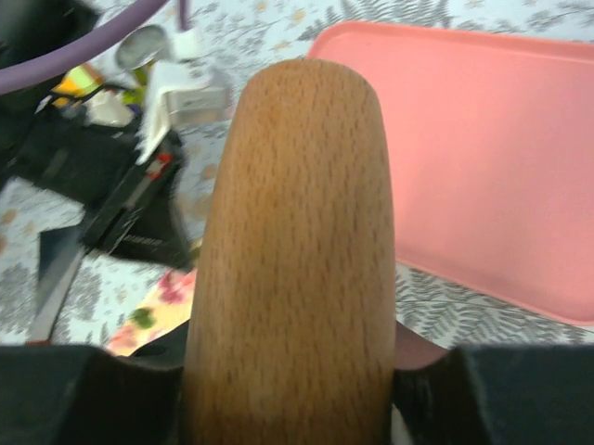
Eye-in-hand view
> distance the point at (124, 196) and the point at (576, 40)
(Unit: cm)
38.1 centimeters
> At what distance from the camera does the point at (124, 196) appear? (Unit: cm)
26.1 centimeters
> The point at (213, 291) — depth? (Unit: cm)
6.2 centimeters
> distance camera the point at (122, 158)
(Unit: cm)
26.7 centimeters
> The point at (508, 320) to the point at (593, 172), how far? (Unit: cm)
12.6 centimeters
